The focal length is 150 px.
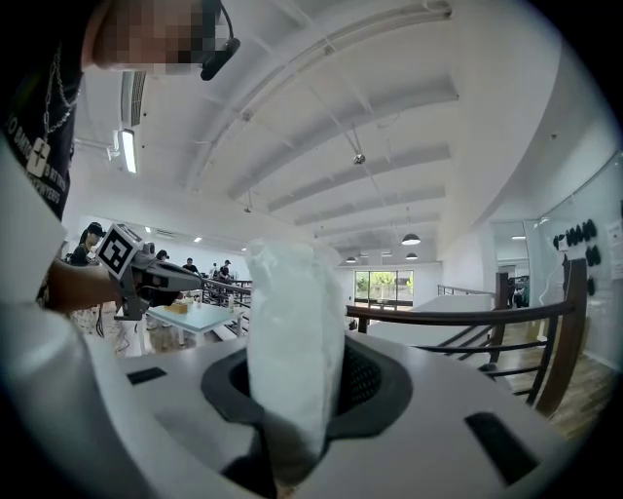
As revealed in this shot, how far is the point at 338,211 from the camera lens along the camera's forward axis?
5006 mm

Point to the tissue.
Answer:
(292,312)

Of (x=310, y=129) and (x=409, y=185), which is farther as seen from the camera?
(x=409, y=185)

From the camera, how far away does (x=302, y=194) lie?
162.20 inches

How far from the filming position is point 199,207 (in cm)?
367.1

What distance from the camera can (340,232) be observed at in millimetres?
6260

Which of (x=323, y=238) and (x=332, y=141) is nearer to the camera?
(x=332, y=141)

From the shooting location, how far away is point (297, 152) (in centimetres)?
246.4

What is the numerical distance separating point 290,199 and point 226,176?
6.337 ft

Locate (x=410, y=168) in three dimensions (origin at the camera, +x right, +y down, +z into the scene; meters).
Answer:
(2.239, -1.929, 2.727)

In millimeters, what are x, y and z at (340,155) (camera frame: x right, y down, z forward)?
(590, -2030, 2726)

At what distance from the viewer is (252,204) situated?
15.473 ft

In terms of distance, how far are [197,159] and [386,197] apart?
4.933 meters

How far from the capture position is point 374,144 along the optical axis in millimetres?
2372

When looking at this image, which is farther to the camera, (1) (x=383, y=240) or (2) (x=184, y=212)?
(1) (x=383, y=240)

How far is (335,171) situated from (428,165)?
218.3 centimetres

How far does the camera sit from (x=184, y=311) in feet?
3.926

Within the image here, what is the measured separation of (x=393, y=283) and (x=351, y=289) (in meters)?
2.007
